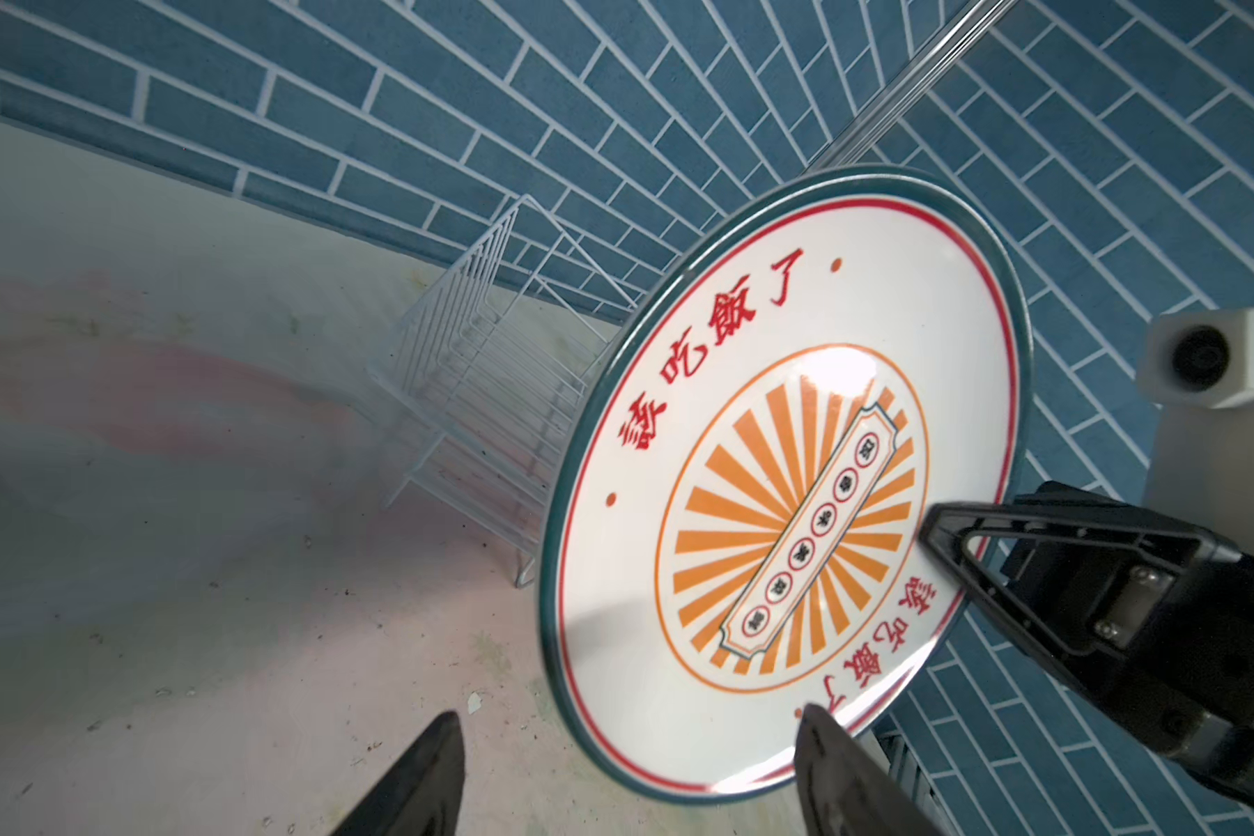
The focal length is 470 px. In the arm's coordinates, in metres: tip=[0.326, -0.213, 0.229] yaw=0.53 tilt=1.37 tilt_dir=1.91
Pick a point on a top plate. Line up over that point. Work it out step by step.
Top plate: at (810, 393)
Going straight down, the gripper lands at: (570, 752)
Offset right in the picture ≈ 0.017 m
Offset up in the picture ≈ 0.067 m
Picture right, in the arm's axes = (cos(yaw), sin(yaw)) = (cos(0.53), sin(0.53)) = (0.863, 0.506)
Picture up, in the arm's axes = (-sin(yaw), cos(yaw)) = (-0.506, 0.863)
Move = offset right × picture right + offset up × picture up = 0.017 × (0.863, 0.506) + 0.067 × (-0.506, 0.863) = (-0.019, 0.066) m
New position = tip + move = (0.326, -0.213) + (-0.019, 0.066) = (0.307, -0.147) m
Length of the move = √((-0.019)² + 0.066²) = 0.069 m
Lined up already (within 0.02 m)? 0.069 ≥ 0.02, so no
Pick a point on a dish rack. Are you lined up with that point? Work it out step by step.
Dish rack: at (490, 358)
Going straight down, the gripper lands at: (570, 752)
Offset right in the picture ≈ 0.006 m, after correcting for the viewing angle (in raw pixels, the point is left of the landing spot)
Offset up in the picture ≈ 0.388 m
Picture right, in the arm's axes = (cos(yaw), sin(yaw)) = (cos(0.53), sin(0.53)) = (0.863, 0.506)
Picture up, in the arm's axes = (-sin(yaw), cos(yaw)) = (-0.506, 0.863)
Move = offset right × picture right + offset up × picture up = 0.006 × (0.863, 0.506) + 0.388 × (-0.506, 0.863) = (-0.191, 0.338) m
New position = tip + move = (0.326, -0.213) + (-0.191, 0.338) = (0.135, 0.125) m
Length of the move = √((-0.191)² + 0.338²) = 0.388 m
Lined up (within 0.02 m)? 0.388 ≥ 0.02, so no
